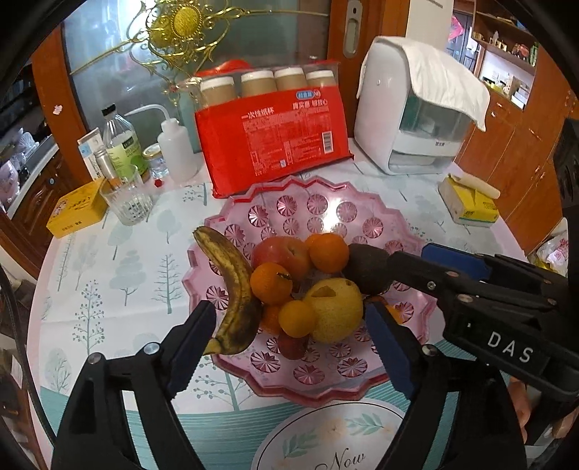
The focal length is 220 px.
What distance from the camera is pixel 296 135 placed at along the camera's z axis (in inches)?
13.62

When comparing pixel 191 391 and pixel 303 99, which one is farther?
pixel 303 99

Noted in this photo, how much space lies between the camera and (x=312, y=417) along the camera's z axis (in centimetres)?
18.9

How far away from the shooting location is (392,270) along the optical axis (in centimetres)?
12.6

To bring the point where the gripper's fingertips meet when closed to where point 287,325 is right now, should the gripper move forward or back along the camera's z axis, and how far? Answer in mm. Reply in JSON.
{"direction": "forward", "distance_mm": 53}

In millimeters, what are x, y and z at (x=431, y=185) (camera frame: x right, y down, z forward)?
(331, -139, 424)

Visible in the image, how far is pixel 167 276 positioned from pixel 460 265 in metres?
0.338

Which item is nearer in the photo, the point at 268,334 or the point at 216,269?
the point at 268,334

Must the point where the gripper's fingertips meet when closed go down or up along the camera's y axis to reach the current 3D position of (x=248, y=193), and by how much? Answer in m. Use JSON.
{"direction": "up", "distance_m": 0.103}

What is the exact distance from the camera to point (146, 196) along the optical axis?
340 mm

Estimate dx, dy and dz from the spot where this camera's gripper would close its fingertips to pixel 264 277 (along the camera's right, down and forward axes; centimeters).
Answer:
(-2.1, -0.6, 6.4)

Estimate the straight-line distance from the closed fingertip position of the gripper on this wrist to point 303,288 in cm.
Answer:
11.5

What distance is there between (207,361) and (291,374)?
107 mm

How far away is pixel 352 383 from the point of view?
0.529 feet

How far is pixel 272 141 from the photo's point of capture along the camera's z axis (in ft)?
1.090

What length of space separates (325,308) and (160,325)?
0.210 metres

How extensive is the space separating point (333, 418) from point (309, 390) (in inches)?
3.21

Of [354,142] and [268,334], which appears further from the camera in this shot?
[354,142]

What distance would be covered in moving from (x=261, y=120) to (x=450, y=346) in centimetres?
43.9

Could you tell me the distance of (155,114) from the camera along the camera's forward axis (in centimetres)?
35.1

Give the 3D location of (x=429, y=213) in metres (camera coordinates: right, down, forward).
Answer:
(0.277, -0.062, 0.370)

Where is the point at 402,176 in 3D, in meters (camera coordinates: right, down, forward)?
(0.255, -0.152, 0.432)

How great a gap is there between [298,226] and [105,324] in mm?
329

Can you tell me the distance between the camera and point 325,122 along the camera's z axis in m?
0.358

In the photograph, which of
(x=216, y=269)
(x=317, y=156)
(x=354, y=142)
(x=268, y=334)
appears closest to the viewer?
(x=268, y=334)

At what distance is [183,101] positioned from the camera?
1.314 feet

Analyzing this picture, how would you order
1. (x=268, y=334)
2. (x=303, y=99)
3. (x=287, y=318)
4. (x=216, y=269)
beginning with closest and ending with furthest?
(x=287, y=318) < (x=268, y=334) < (x=216, y=269) < (x=303, y=99)
